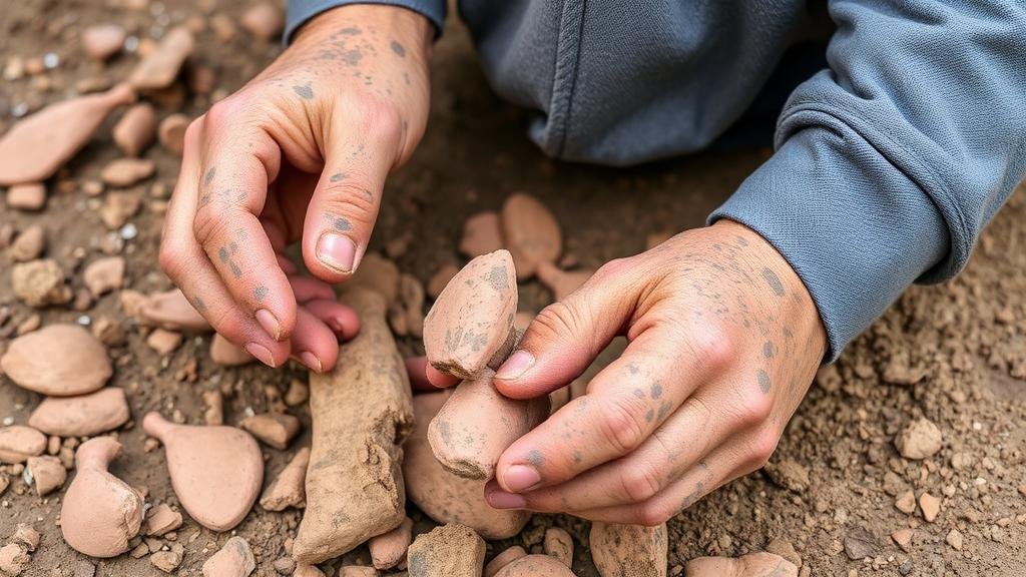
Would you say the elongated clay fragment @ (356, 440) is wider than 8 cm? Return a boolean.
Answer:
False
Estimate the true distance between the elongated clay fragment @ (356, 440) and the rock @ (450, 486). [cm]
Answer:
5.3 cm.
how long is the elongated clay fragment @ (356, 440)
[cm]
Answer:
13.4 cm.
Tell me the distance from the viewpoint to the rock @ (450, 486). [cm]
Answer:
71.2 cm.
